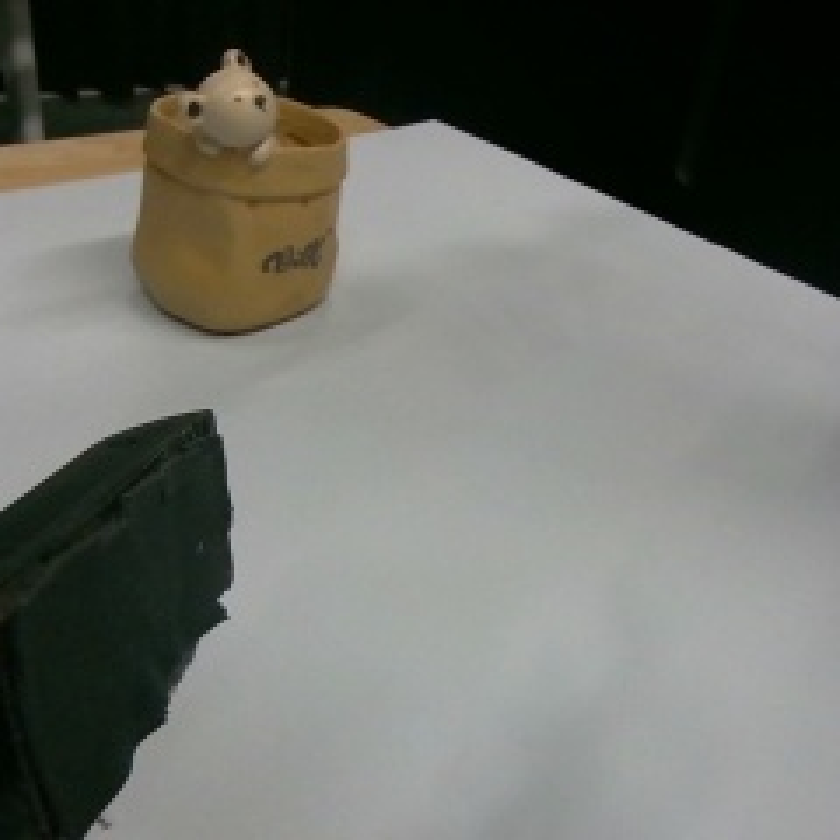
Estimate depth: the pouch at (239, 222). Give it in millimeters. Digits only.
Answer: 288
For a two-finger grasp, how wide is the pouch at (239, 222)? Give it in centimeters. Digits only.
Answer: 7.3
